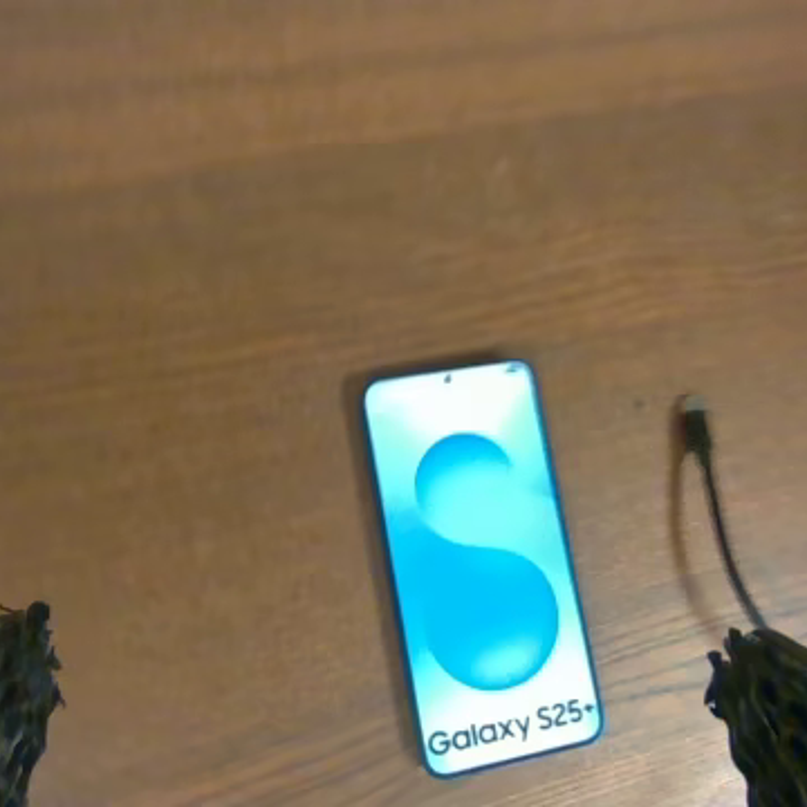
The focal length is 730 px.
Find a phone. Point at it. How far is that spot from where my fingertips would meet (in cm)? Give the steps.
Where the fingertips would meet: pixel (393, 662), depth ≈ 9.5 cm
Phone: pixel (476, 539), depth ≈ 29.7 cm
Ahead = object depth − fingertip depth = 29.7 − 9.5 = 20.2 cm
Right of the fingertips ≈ 3.2 cm
Down from the fingertips ≈ 2.1 cm
Straight-line distance = √(ahead² + right² + down²) = √(20.2² + 3.2² + 2.1²) = 20.6 cm
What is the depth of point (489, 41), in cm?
35.0
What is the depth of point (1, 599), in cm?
27.2
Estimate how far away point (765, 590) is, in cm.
32.2
